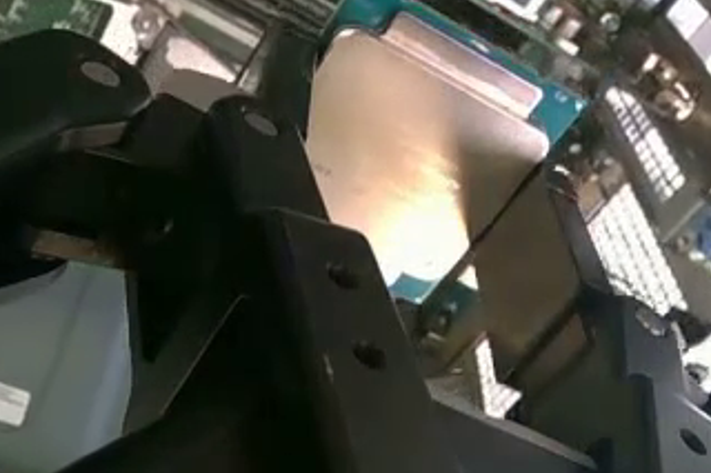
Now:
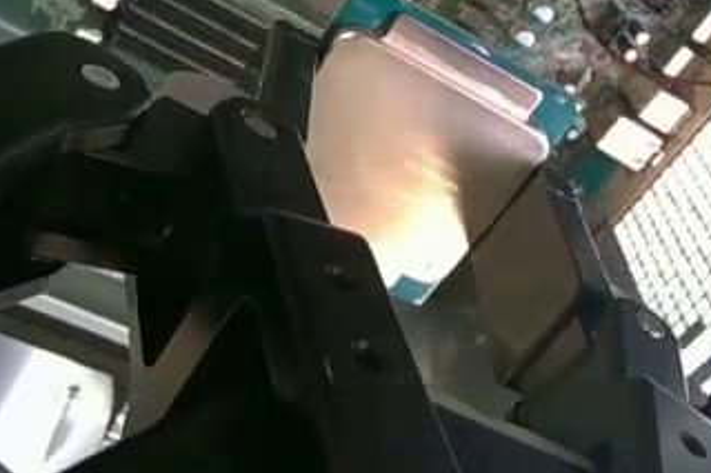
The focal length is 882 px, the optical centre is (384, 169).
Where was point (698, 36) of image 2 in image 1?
hidden
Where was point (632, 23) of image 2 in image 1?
hidden
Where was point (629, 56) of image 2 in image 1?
hidden
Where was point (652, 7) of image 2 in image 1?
hidden
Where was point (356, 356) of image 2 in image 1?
on the gripper
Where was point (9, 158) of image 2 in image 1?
on the gripper
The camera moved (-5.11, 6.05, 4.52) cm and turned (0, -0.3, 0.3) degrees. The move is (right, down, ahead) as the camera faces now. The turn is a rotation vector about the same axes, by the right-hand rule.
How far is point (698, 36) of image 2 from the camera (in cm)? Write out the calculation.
In image 1: hidden, so can't triangulate
Estimated depth ≈ 35.1 cm
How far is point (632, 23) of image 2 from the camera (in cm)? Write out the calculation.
In image 1: hidden, so can't triangulate
Estimated depth ≈ 35.9 cm
